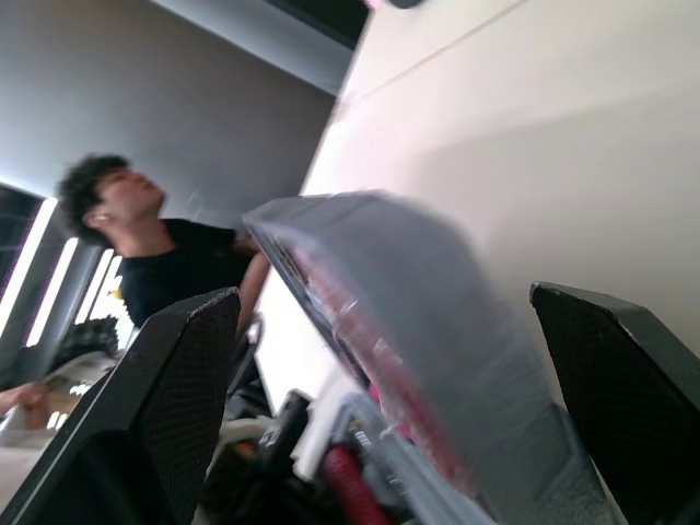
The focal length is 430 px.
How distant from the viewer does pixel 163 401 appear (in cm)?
6.1

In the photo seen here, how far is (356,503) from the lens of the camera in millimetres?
218

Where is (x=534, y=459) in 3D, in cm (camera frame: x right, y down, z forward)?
(3.3, 3.5, 7.5)

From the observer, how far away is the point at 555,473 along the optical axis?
7.6 cm

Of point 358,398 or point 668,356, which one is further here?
point 358,398

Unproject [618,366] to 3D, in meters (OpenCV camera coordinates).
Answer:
(0.044, 0.017, 0.068)

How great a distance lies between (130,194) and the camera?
97.0 centimetres

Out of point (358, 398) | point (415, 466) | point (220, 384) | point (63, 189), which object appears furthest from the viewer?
point (63, 189)

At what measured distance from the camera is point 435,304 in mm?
76

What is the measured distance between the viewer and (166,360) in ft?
0.21

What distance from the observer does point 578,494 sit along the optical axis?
0.08 m

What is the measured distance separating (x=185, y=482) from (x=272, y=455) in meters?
0.19

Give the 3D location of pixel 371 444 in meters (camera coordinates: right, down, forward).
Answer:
(0.011, 0.098, 0.232)

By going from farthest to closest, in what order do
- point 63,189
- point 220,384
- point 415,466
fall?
point 63,189 → point 415,466 → point 220,384

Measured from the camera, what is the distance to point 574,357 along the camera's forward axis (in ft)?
0.26

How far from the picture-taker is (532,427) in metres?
0.08

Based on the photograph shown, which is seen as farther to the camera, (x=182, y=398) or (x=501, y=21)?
(x=501, y=21)

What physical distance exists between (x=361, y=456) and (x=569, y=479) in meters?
0.18

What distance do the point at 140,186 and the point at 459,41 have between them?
0.87 m

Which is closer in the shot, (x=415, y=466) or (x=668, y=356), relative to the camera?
(x=668, y=356)

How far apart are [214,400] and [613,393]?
70 mm

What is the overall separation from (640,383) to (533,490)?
0.03 meters
